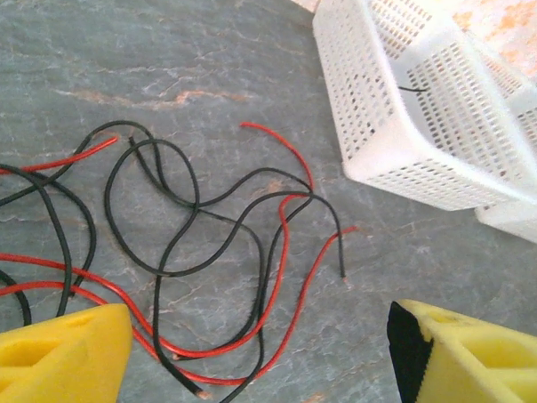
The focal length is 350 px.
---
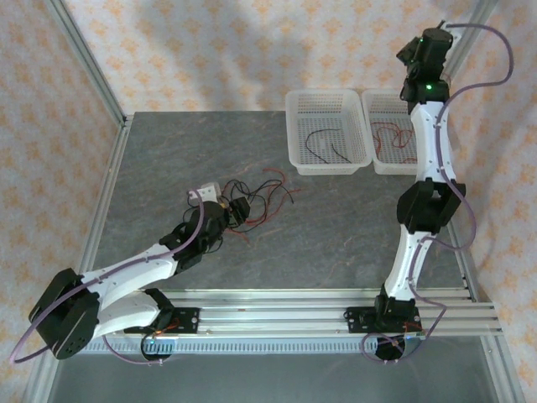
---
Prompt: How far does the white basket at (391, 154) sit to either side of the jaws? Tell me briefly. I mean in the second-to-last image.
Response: 11.9 cm to the right, more or less.

